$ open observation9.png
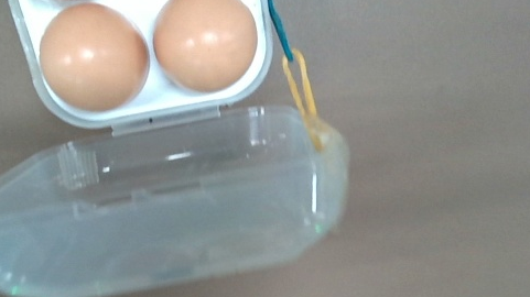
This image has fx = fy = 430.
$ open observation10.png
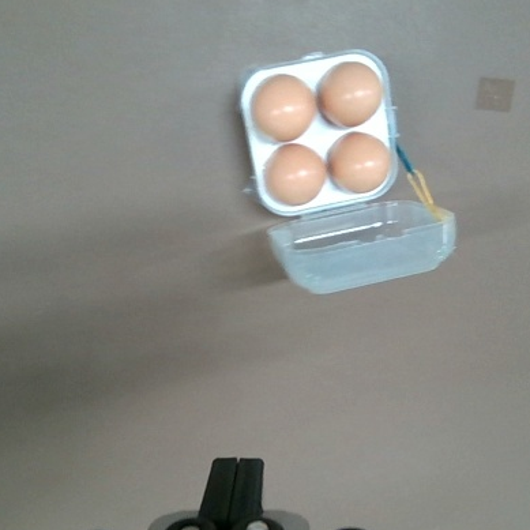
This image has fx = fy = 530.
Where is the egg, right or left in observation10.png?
right

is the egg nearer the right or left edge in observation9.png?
left

